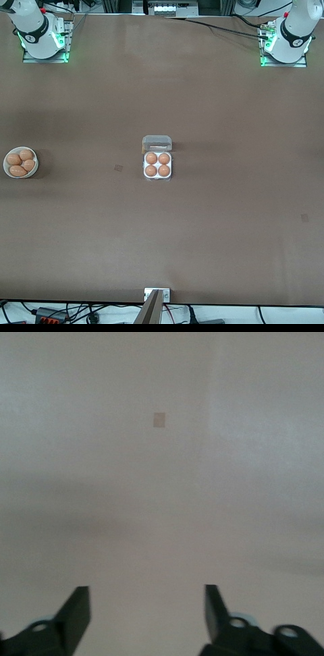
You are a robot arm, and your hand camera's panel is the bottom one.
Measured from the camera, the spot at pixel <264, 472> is 22 inches away.
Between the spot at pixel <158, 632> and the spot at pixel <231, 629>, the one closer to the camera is the spot at pixel <231, 629>.
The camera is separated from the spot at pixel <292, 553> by 23 inches.
